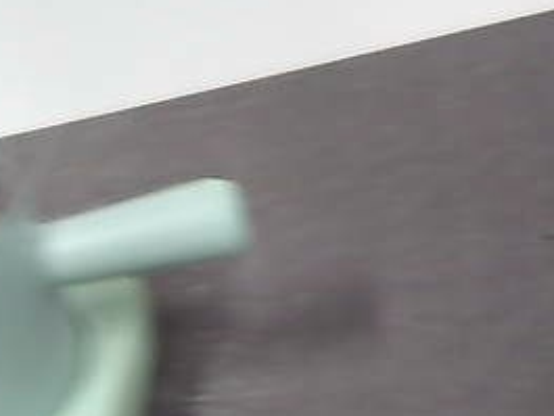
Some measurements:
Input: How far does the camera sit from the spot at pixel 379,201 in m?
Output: 0.557
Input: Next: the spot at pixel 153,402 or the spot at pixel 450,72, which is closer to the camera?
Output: spot at pixel 153,402
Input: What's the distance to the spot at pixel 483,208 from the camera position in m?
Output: 0.528
